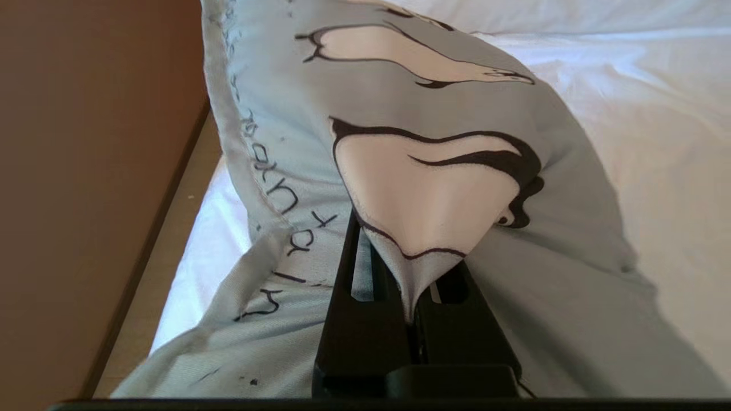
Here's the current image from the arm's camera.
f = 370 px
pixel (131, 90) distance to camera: 4.9 feet
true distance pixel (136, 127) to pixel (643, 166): 5.5 feet
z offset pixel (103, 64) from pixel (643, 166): 2.9 feet
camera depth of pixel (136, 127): 4.9 feet
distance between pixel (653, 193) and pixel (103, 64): 5.7 feet
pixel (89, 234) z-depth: 4.1 feet
